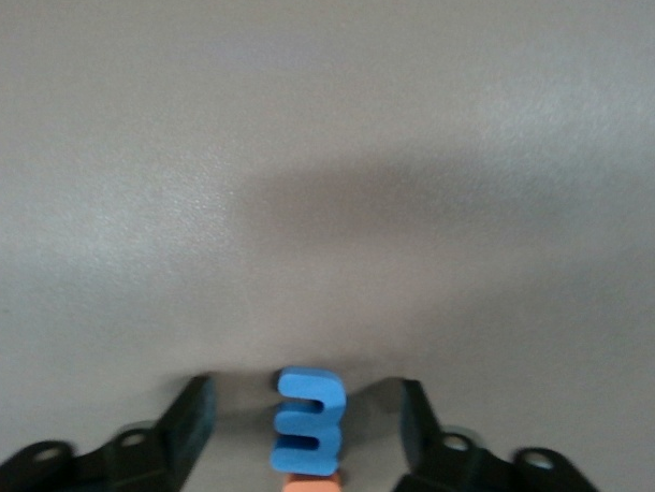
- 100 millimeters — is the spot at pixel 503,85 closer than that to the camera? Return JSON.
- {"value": false}
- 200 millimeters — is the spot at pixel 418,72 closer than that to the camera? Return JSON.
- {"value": true}
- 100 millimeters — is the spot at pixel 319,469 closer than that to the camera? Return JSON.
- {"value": false}
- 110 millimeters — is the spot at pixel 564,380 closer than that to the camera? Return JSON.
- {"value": false}
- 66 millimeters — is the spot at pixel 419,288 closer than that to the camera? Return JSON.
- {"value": false}
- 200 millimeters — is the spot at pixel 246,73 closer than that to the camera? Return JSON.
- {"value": true}
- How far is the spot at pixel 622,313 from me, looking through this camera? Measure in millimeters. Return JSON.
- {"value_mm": 148}
